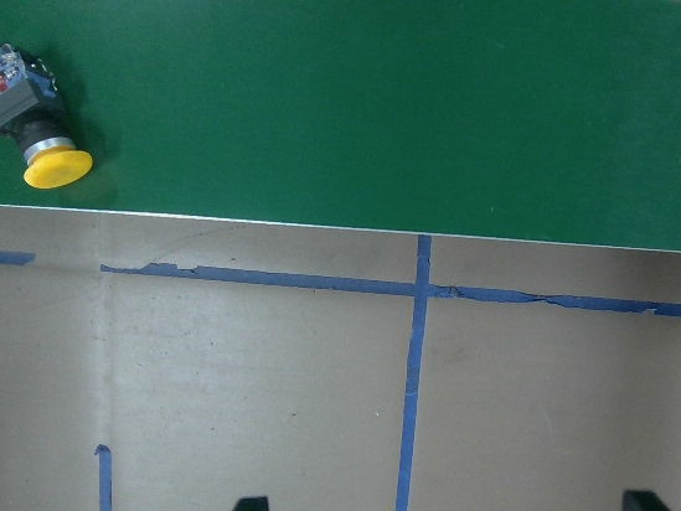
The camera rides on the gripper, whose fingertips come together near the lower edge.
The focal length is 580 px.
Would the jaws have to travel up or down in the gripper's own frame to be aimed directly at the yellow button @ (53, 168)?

The gripper should go up.

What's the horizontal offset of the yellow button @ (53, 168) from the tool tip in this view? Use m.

Around 0.219 m to the left.

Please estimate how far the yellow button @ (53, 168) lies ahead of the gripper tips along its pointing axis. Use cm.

The yellow button @ (53, 168) is 19.2 cm ahead.

